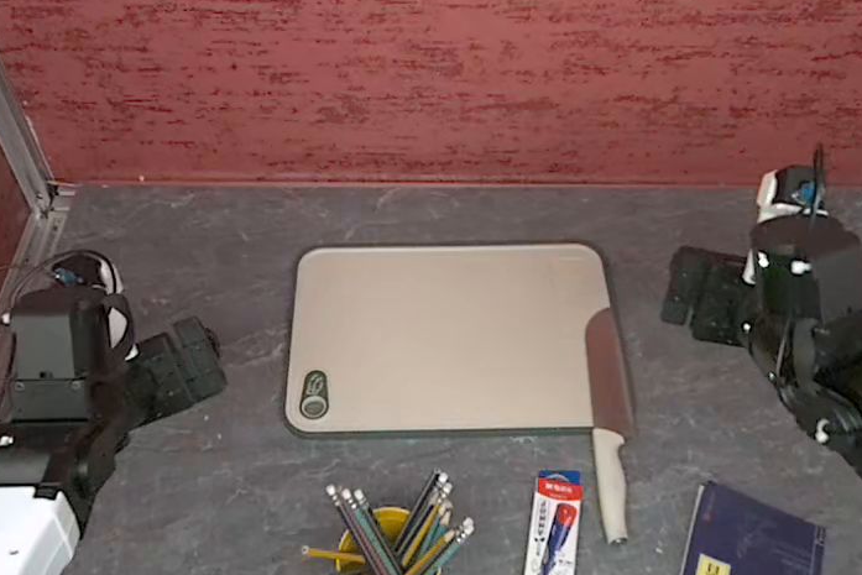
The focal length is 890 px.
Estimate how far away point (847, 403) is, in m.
0.537
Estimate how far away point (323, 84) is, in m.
1.137
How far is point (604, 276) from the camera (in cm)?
113.1
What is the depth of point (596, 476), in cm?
95.3
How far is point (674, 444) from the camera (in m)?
0.988
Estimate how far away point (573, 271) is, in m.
1.144
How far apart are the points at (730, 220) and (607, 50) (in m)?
0.298
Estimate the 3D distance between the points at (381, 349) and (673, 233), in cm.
42.7
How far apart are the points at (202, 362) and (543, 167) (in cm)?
65.5
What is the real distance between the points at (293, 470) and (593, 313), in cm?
40.4
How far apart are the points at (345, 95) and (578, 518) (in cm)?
59.2
